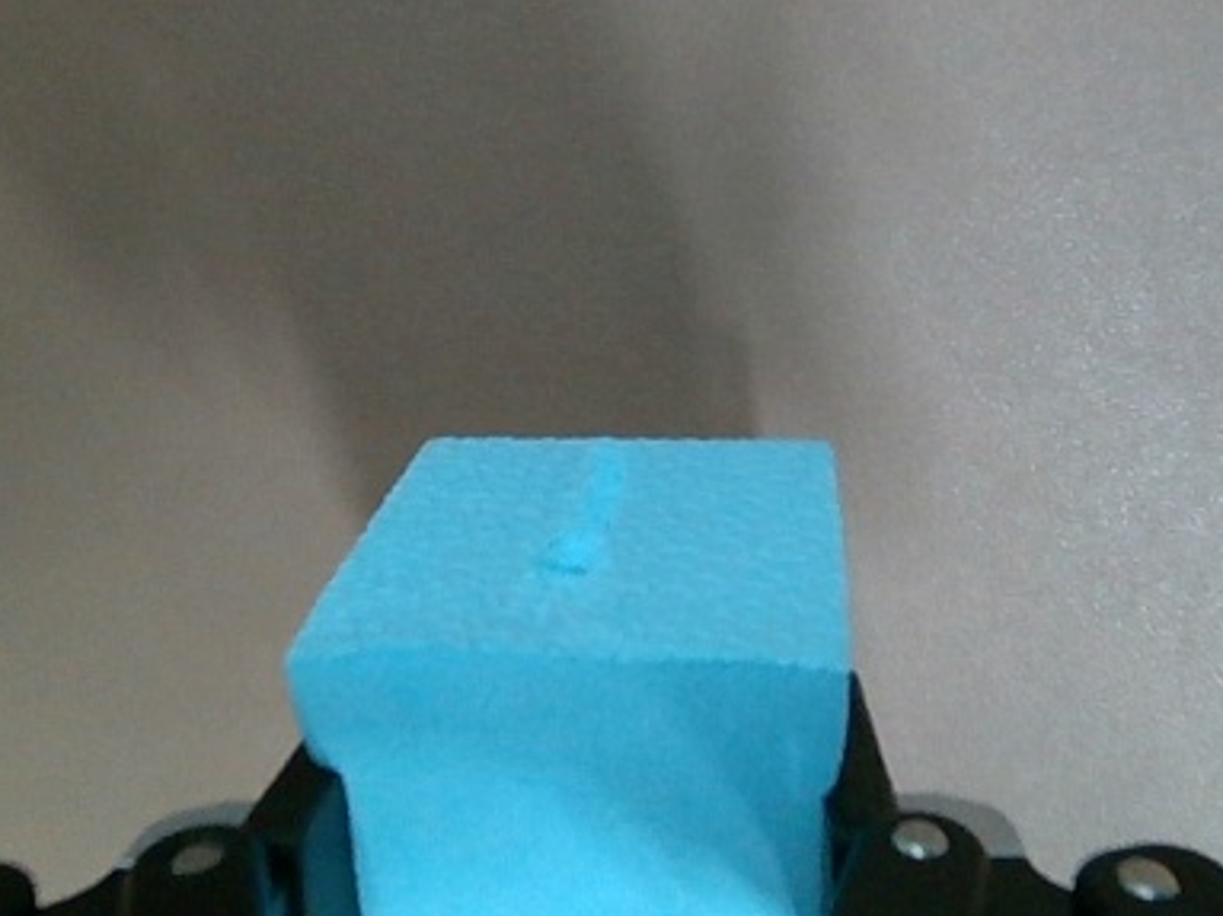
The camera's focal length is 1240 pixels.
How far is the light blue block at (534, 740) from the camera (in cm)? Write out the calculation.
Real span: about 5.5 cm
Edges: (308, 740), (841, 740)
Span in pixels = 841 - 308 = 533 px
Distance from the camera = focal length * real span / span in pixels = 1240 * 5.5 / 533 = 12.8 cm
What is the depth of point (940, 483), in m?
0.212
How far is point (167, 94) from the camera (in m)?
0.217
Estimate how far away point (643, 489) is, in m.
0.163
